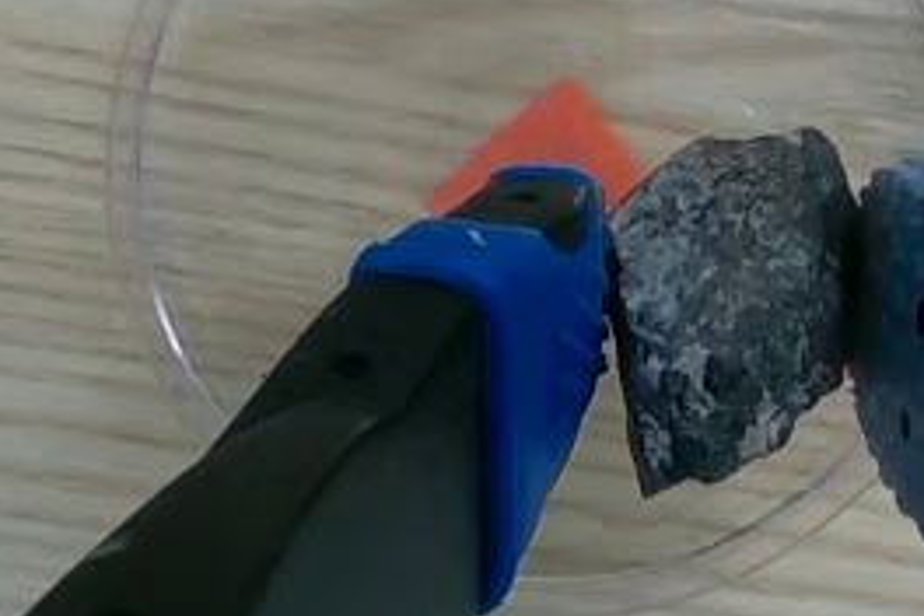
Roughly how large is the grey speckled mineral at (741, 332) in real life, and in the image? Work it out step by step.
Real span ≈ 3.2 cm
Endpoints: (722, 142), (754, 456)
Span in pixels = √((754 − 722)² + (456 − 142)²) = 316 px
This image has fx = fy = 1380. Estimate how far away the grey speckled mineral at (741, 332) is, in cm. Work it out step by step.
Depth = focal length × real span ÷ span in pixels = 1380 × 3.2 ÷ 316 = 14.0 cm
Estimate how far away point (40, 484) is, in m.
0.156
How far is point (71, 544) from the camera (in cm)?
15.7
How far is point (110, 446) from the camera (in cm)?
15.6
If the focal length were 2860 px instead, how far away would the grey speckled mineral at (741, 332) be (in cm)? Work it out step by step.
Depth = focal length × real span ÷ span in pixels = 2860 × 3.2 ÷ 316 = 29.0 cm
